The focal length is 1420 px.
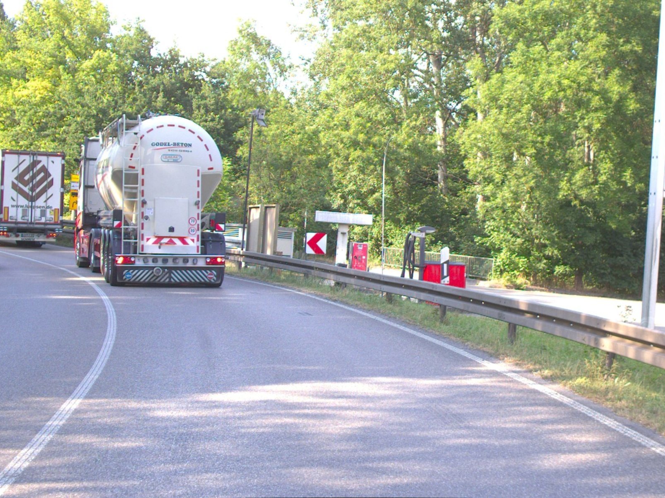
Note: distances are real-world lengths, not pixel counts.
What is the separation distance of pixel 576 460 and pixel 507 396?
339cm

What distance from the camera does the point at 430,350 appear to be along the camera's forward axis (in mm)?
17107

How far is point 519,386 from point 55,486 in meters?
6.28

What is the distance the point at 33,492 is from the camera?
800 cm

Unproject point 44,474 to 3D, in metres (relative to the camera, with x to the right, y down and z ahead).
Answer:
(-1.74, 1.35, 8.60)

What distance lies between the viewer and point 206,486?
8231mm

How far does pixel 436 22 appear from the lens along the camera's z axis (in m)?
70.0

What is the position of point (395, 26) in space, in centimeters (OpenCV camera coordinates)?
(315, -1108, 7114)

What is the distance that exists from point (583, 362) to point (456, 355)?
1.57 metres

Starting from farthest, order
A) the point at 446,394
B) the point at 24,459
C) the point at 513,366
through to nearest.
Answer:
the point at 513,366, the point at 446,394, the point at 24,459

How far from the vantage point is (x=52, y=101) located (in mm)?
76156

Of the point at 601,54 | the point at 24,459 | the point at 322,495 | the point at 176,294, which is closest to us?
the point at 322,495

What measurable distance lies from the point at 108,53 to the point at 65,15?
3972 mm

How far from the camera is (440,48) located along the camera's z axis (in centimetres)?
6992

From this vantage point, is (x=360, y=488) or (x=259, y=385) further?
(x=259, y=385)

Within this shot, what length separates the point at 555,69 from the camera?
196 ft

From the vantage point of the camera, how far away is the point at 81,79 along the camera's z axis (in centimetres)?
7528

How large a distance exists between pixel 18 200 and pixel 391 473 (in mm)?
50314

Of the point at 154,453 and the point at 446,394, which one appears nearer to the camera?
the point at 154,453

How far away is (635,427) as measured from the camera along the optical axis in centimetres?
1086

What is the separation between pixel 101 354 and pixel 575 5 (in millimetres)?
48408

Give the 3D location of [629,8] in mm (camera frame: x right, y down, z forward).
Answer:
(12332, -9973, 59140)
